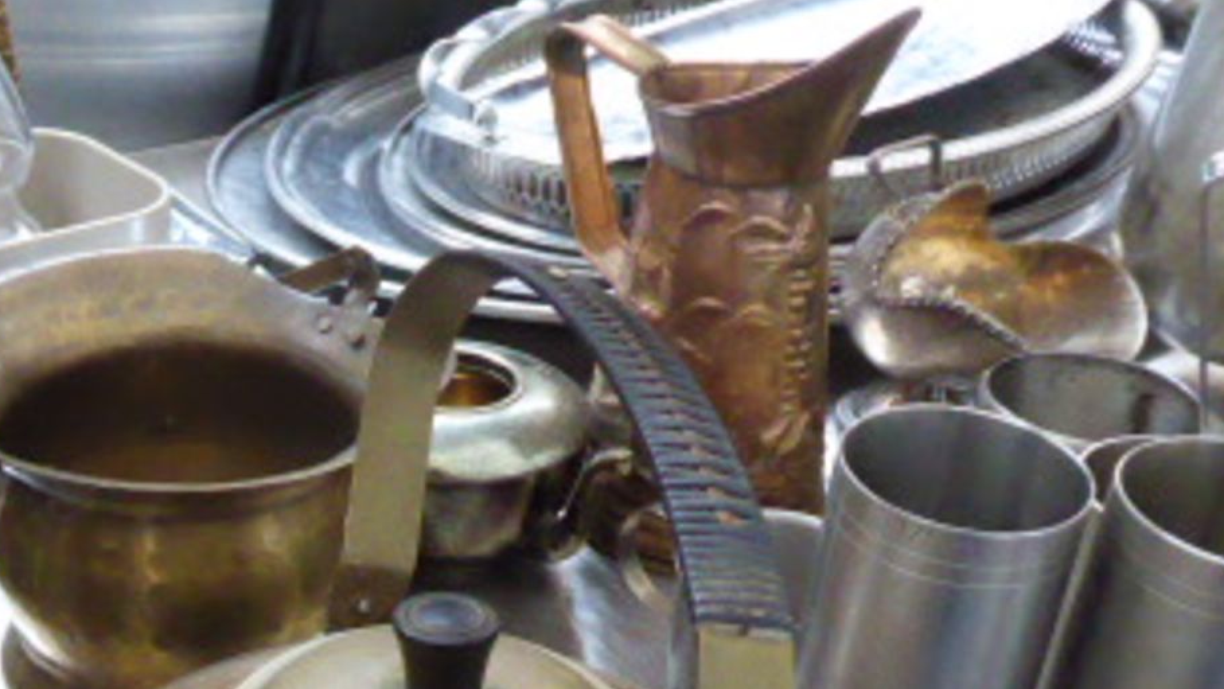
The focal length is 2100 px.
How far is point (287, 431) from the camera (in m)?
0.614
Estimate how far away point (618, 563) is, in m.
0.665
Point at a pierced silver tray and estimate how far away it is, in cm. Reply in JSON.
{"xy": [423, 230], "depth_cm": 78.8}
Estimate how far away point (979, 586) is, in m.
0.484
